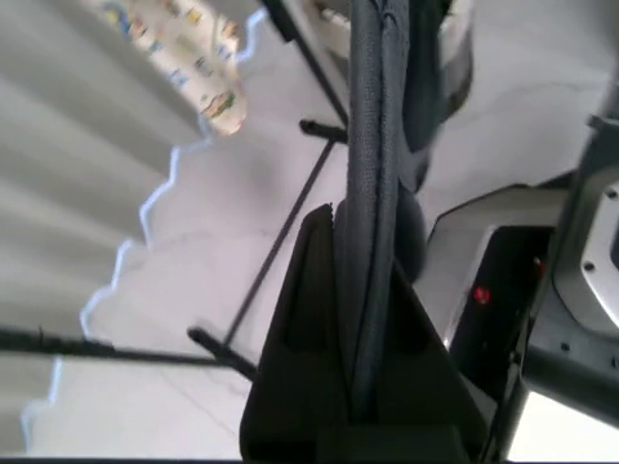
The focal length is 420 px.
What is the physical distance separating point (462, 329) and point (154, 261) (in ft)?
3.37

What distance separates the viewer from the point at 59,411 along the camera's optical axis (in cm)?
131.9

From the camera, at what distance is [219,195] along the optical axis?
1379mm

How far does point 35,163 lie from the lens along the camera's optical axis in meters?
1.12

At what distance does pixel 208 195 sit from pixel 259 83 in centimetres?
44.7

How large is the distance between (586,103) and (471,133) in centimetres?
26.3

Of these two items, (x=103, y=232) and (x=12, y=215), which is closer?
(x=12, y=215)

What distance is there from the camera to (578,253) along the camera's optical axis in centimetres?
32.0

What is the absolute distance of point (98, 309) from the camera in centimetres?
141.0

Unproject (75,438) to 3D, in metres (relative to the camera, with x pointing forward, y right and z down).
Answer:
(1.263, -0.726, 0.643)

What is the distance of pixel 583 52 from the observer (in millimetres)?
1055

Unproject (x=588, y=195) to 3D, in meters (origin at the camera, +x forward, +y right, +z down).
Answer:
(0.335, 0.223, -0.029)

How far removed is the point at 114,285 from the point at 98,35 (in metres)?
0.79

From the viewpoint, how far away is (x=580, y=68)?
1044 millimetres

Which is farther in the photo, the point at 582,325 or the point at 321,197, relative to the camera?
the point at 321,197

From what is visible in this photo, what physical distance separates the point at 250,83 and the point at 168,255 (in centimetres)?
67.7

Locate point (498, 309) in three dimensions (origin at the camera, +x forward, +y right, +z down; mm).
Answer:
(724, 326, 135)

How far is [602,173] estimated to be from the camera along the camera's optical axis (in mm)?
342

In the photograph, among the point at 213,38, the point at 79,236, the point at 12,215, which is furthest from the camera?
the point at 79,236

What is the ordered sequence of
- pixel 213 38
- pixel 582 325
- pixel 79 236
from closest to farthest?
pixel 582 325
pixel 213 38
pixel 79 236

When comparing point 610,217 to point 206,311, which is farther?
point 206,311

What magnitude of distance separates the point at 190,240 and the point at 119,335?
0.39 meters

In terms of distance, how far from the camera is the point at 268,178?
1.32 meters
